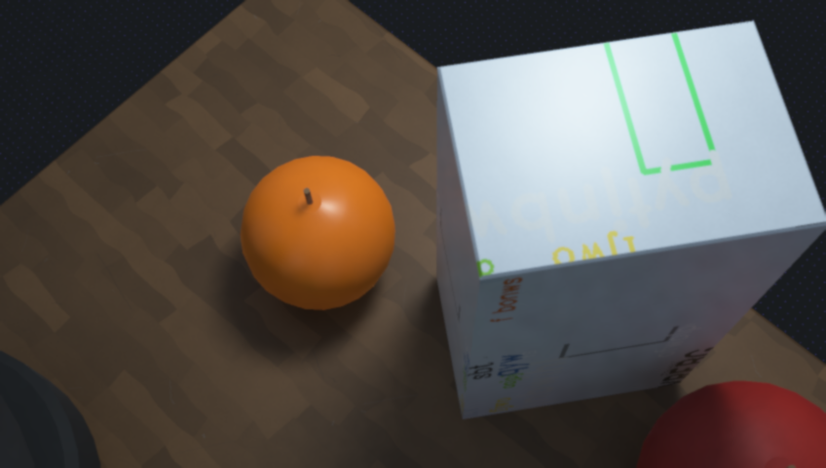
The scene depth at the box at pixel <611, 212> is 0.249 m.
From the spot at <655, 345> to the box at pixel <611, 212> it is 0.101 m.
Between the spot at <650, 253> and the spot at <348, 459>, the greater distance from the camera belongs to the spot at <348, 459>.
The distance from the spot at <348, 459> to the spot at <650, 253> is 0.191 m.
Measured from the camera, the closer of the spot at <385, 426> and the spot at <667, 246> is the spot at <667, 246>.
The spot at <117, 19> lies at roughly 1.214 m from the camera.
